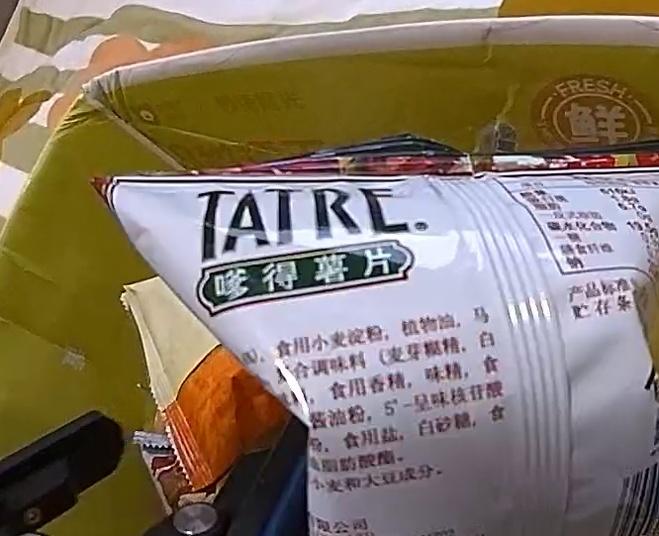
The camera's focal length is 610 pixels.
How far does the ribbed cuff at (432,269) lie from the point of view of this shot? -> Not found.
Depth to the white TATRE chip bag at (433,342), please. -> Around 8.1 centimeters.
